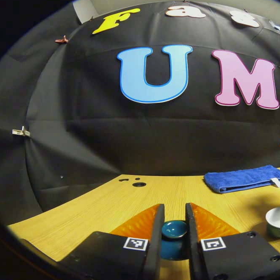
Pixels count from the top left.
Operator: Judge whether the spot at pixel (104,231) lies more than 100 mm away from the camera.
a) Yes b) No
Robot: a)
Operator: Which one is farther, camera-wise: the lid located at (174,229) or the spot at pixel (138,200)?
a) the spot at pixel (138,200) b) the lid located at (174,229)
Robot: a)
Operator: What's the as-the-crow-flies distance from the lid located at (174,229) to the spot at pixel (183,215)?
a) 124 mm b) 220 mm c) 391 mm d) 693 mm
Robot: b)
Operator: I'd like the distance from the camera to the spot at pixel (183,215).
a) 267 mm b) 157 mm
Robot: a)
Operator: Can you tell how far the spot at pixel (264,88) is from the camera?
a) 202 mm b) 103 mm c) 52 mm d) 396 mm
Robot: d)
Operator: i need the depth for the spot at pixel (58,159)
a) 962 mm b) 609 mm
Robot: b)
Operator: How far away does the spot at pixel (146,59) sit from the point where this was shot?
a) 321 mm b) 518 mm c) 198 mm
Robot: b)
